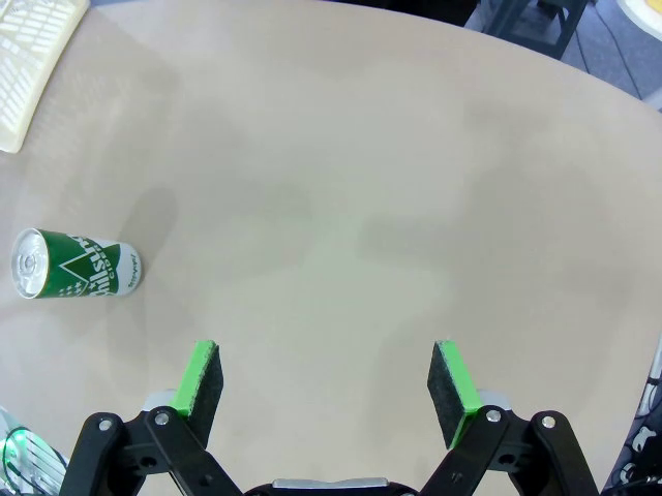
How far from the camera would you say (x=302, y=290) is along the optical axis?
1.052 feet

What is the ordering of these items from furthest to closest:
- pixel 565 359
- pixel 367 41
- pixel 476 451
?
pixel 367 41 > pixel 565 359 > pixel 476 451

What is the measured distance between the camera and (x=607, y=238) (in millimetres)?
294

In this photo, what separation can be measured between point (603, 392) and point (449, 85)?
0.338 metres

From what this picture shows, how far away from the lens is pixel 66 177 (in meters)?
0.357

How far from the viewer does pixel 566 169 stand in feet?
0.989

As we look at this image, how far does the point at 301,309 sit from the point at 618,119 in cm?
38.3

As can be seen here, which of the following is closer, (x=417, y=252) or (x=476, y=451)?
(x=476, y=451)

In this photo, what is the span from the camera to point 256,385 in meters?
0.320

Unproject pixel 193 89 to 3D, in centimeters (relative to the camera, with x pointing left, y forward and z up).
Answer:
(14.5, 34.4, 17.4)

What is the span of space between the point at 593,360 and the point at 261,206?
348 mm

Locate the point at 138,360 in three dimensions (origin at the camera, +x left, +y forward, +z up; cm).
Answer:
(19.8, 33.4, -10.5)

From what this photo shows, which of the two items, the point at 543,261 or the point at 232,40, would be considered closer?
the point at 543,261

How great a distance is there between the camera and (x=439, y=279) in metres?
0.309

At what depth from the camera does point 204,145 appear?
0.338 metres

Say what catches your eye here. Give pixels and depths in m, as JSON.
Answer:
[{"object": "can", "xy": [76, 267], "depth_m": 0.235}]

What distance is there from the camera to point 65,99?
0.367m

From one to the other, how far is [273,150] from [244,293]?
133 millimetres
